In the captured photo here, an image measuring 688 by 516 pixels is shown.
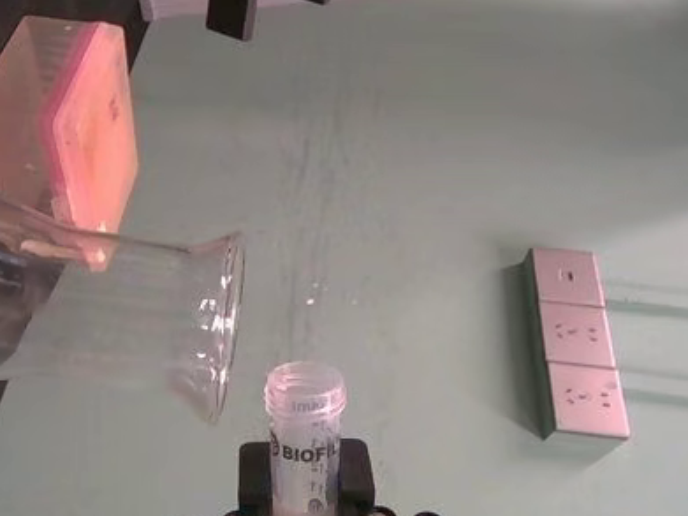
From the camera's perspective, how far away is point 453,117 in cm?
110.6

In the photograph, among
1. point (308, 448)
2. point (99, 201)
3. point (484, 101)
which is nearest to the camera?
point (308, 448)

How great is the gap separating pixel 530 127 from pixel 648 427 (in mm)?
482

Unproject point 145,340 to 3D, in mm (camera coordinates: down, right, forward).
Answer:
(17, -42, 144)

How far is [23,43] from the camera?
13.51 inches

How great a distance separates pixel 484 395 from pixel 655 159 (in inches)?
20.57

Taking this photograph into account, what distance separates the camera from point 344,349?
85.9 cm

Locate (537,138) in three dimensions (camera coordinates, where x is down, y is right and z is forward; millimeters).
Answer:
(-189, 300, 1111)

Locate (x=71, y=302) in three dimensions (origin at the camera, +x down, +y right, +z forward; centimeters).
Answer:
(1.0, -5.9, 14.6)

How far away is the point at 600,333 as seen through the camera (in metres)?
0.892

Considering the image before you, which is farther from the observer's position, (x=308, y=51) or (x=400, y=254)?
(x=308, y=51)

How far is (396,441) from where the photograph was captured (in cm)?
80.8

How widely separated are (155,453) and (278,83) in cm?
60.5

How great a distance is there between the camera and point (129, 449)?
2.470ft

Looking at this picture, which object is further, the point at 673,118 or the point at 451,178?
the point at 673,118

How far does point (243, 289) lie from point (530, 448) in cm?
38.7

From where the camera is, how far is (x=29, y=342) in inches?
5.73

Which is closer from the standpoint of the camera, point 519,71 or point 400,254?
point 400,254

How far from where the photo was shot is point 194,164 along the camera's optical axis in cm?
97.9

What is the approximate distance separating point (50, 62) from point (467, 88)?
901 mm

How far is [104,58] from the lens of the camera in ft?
1.144

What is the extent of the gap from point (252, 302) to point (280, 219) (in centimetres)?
13.6

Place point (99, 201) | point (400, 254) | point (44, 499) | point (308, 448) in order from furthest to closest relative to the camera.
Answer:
1. point (400, 254)
2. point (44, 499)
3. point (99, 201)
4. point (308, 448)
